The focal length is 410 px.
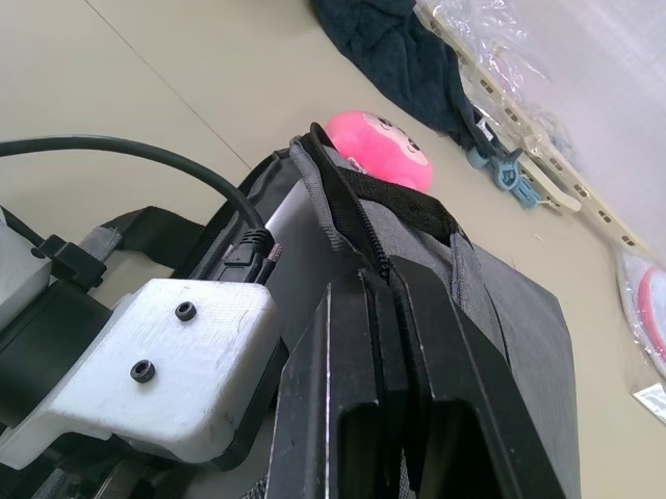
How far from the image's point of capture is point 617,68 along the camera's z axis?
66.7 centimetres

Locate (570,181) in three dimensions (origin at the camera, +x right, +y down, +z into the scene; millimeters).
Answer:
(304, -83, 517)

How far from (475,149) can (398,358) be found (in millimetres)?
455

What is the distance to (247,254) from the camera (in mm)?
134

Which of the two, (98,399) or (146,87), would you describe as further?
(146,87)

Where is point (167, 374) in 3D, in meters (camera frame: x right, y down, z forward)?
(-0.040, 0.031, 0.099)

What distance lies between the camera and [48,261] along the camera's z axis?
0.432 ft

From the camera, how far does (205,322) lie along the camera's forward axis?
10.8cm

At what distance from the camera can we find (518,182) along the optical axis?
48.1cm

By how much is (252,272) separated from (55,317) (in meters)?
0.062

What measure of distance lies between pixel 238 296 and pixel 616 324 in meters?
0.514

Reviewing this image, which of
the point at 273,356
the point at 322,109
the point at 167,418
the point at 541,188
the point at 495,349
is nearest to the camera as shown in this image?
the point at 495,349

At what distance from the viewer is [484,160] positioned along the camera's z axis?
474 mm

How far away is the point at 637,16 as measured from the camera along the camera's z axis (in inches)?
24.50

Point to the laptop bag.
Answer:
(520,323)

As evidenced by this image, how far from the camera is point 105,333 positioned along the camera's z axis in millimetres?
114

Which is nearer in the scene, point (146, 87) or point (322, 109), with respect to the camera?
point (146, 87)
